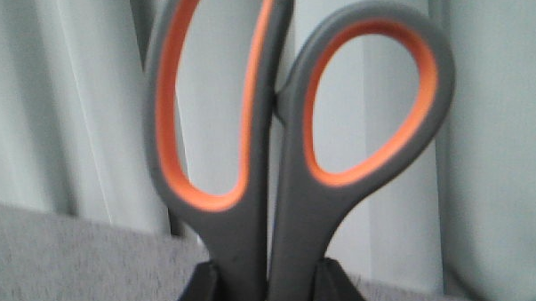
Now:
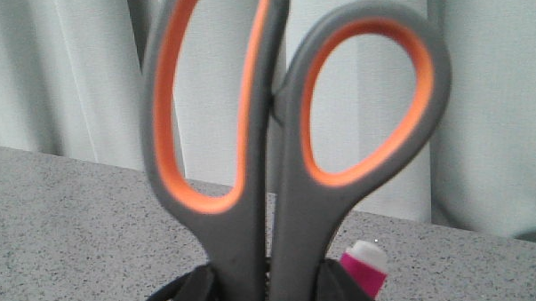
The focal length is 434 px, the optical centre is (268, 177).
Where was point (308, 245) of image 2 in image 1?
moved
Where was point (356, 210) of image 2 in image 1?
[367, 280]
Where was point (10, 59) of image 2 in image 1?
[31, 126]
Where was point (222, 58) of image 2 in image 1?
[235, 130]
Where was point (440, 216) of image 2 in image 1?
[452, 285]
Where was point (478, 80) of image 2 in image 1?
[485, 156]
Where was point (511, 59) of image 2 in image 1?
[516, 137]
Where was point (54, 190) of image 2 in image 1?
[70, 256]
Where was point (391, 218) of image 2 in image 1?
[403, 289]
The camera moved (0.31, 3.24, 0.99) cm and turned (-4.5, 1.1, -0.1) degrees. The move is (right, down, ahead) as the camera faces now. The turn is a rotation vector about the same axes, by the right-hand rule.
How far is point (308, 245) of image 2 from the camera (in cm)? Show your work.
Same point in image 1: it moved, so can't triangulate
Estimated depth ≈ 10.1 cm
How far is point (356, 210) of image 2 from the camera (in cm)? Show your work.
Same point in image 1: (367, 280)
Lens distortion: small
Without the rotation = (367, 280) rotated by (4.5, -1.1, 0.1) degrees = (357, 244)
Disparity in y = 244 - 210 = 34 px
Pixels from centre = 244 - 177 = 67 px
Depth = (focal length · move down - pixels from centre · move ahead) / disparity = (434 · 3.24 - 67 · 0.99) / 34 = (1406.16 - 66.33) / 34 = 1339.83 / 34 = 39.4 cm
